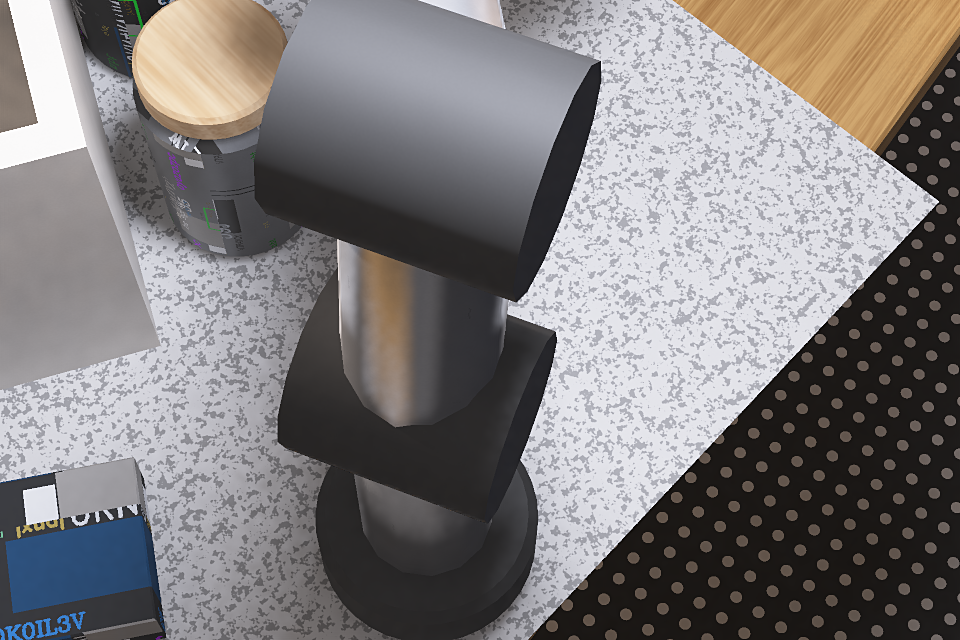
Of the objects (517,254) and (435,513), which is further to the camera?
(435,513)

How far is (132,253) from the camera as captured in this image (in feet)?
2.515

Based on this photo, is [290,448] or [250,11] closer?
[290,448]

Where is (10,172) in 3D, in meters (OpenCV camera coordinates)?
(-0.161, -0.051, 0.637)

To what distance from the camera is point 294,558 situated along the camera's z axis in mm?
753

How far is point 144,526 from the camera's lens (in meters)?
0.734

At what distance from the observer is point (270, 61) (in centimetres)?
71.6

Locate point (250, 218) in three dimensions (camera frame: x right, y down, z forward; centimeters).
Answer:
(-9.6, -4.2, 77.4)

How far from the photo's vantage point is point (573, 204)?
82.1 centimetres

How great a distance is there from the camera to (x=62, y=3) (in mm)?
768

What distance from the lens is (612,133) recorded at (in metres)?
0.837

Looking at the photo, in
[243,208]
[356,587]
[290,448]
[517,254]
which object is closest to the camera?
[517,254]

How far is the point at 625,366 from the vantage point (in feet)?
2.590

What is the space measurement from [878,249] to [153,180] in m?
0.321

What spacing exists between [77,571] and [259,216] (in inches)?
6.44

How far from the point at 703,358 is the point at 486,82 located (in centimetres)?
35.1

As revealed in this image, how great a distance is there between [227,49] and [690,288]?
22.7 cm

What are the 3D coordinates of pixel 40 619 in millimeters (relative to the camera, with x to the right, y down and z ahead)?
(-169, 115, 714)

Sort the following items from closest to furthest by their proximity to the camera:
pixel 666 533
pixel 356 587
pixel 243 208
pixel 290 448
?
pixel 290 448 → pixel 356 587 → pixel 243 208 → pixel 666 533

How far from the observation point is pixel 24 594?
718mm

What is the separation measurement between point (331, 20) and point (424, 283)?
7.9cm

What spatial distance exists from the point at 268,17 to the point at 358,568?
0.712ft

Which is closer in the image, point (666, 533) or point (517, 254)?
point (517, 254)
